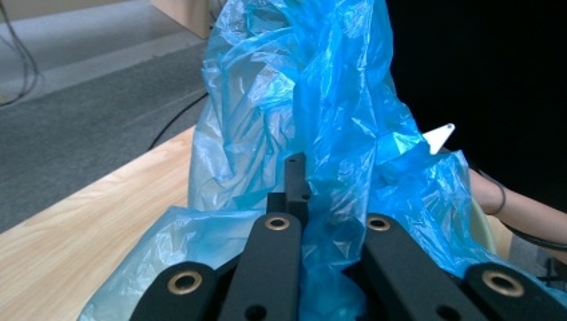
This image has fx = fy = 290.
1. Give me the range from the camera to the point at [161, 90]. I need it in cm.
158.9 cm
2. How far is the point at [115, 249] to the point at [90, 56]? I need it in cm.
168.1 cm
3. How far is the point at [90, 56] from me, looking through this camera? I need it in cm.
163.7 cm
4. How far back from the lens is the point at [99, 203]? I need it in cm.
42.3 cm
